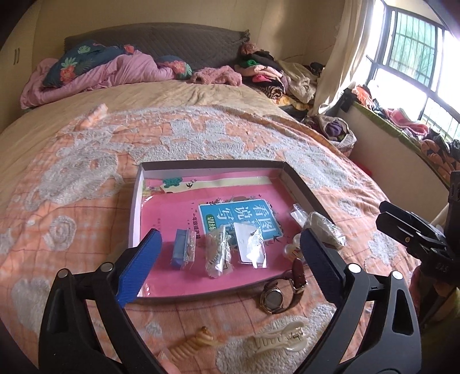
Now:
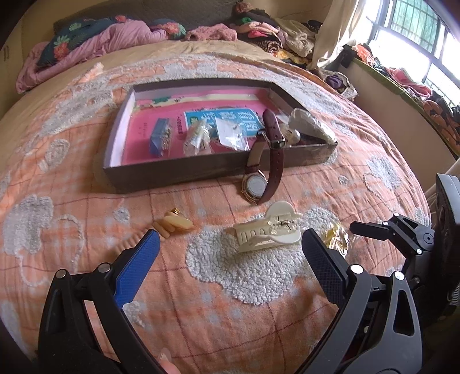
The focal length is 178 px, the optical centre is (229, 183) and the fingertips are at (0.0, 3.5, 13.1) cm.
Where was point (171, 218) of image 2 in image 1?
[205, 340]
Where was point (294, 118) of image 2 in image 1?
[310, 224]
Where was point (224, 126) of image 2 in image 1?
[243, 233]
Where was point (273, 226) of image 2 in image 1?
[286, 339]
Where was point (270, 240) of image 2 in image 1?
[283, 346]
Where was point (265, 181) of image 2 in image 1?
[281, 296]
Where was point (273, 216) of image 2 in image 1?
[287, 333]
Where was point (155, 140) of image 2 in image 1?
[178, 260]
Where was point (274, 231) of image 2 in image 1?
[287, 342]
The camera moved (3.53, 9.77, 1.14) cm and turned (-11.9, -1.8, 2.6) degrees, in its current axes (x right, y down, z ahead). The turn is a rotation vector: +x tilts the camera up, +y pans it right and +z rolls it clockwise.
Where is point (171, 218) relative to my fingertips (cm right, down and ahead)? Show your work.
In image 1: (205, 340)
Lens distortion: too large to triangulate
Depth ≈ 14.2 cm
Right of the camera ≈ -4.9 cm
Down from the camera ≈ 2.9 cm
Offset = (right, down, depth) − fingertips = (-4.9, 2.9, 14.2) − (0.0, 3.5, 13.1) = (-4.9, -0.6, 1.1) cm
Would the fingertips close on that exact spot? maybe
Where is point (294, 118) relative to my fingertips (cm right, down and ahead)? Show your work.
In image 1: (310, 224)
Lens distortion: too large to triangulate
Depth ≈ 22.8 cm
Right of the camera ≈ 9.1 cm
Down from the camera ≈ -9.1 cm
Offset = (right, down, depth) − fingertips = (9.1, -9.1, 22.8) − (0.0, 3.5, 13.1) = (9.1, -12.6, 9.7) cm
Would the fingertips close on that exact spot? no
